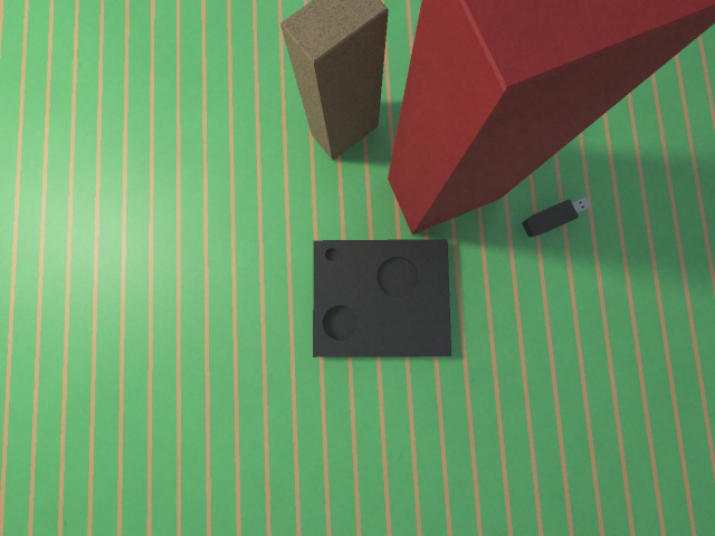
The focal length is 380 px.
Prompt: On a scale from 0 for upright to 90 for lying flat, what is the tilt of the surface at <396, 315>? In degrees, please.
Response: 90°.

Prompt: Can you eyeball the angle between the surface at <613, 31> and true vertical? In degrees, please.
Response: 90°.

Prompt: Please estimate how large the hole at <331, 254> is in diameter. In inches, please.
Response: 0.4 inches.

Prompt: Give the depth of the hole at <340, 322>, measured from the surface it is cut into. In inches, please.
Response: 0.2 inches.

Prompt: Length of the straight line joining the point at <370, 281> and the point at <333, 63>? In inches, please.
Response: 5.4 inches.

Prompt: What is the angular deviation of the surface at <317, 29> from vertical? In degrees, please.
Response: 90°.

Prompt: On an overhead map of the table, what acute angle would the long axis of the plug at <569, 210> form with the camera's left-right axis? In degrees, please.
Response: 24°.

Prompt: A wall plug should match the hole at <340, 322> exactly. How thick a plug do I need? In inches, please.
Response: 0.9 inches.

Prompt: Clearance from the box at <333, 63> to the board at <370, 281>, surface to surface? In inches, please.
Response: 2.4 inches.

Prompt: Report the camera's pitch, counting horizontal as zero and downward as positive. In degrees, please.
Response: 83°.

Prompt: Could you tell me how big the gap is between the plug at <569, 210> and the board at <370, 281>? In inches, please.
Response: 2.3 inches.

